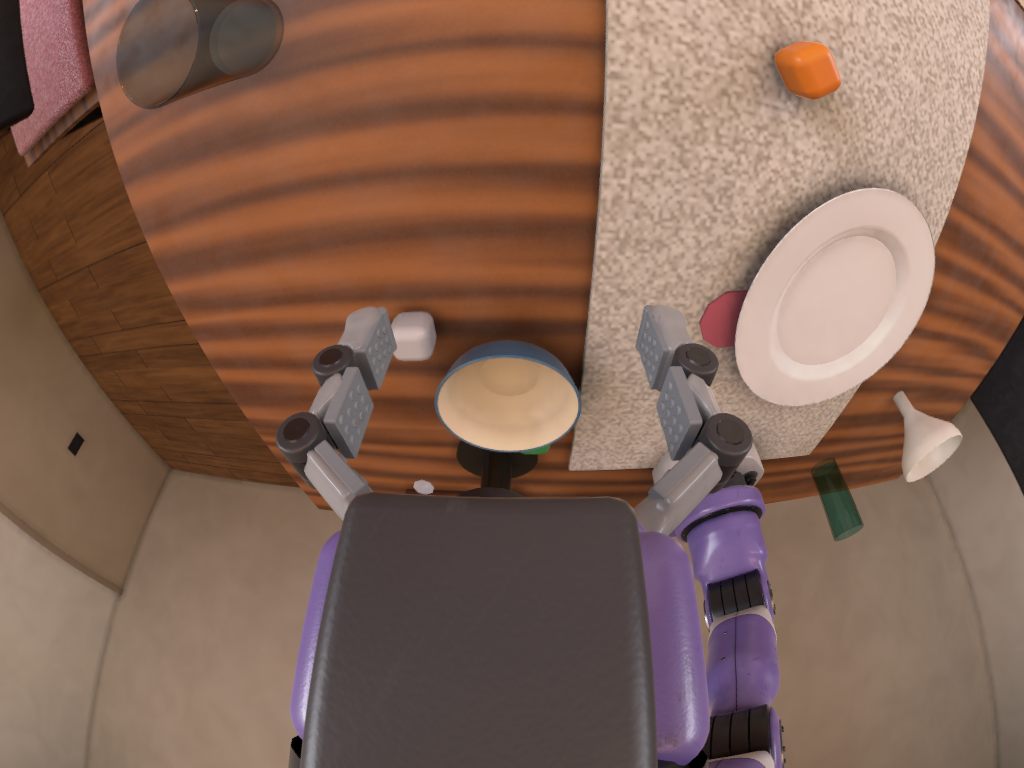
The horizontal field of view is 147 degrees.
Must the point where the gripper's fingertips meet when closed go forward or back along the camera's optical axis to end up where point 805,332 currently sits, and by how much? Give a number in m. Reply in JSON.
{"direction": "forward", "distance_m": 0.191}

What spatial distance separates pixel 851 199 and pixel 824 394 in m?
0.24

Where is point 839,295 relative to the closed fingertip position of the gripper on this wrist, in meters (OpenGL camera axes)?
(0.311, 0.064, -0.156)

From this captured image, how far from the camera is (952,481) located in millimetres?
1610

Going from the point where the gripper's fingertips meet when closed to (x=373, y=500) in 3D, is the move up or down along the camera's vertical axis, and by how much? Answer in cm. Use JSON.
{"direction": "down", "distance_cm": 3.2}

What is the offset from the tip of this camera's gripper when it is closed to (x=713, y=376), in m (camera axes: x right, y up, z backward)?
(0.054, -0.018, 0.029)

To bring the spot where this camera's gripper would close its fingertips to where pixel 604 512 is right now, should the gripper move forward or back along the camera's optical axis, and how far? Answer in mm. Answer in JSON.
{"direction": "back", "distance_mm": 91}

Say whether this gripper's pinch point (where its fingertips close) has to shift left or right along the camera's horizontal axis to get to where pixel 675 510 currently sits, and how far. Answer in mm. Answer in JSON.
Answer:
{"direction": "right", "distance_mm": 33}

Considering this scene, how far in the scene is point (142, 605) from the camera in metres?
1.50

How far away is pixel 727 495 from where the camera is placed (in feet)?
1.30

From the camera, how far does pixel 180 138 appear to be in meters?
0.20

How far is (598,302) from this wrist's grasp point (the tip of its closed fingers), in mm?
207

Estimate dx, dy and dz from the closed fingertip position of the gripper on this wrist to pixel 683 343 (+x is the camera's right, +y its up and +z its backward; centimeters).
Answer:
(4.8, -0.8, 2.2)

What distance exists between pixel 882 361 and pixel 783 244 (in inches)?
9.75

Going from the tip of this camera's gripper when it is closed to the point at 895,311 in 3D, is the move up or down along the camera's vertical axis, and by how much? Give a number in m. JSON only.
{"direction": "up", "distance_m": 0.057}

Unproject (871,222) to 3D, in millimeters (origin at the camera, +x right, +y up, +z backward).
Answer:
(300, 135, -219)

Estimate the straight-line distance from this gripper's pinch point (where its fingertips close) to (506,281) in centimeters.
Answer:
19.7

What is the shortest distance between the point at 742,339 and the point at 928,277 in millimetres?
243

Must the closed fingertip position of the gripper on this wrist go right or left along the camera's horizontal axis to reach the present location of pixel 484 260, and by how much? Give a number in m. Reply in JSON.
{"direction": "left", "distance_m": 0.022}

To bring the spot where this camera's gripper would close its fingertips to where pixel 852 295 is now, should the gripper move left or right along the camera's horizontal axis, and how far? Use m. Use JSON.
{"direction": "right", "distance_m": 0.330}
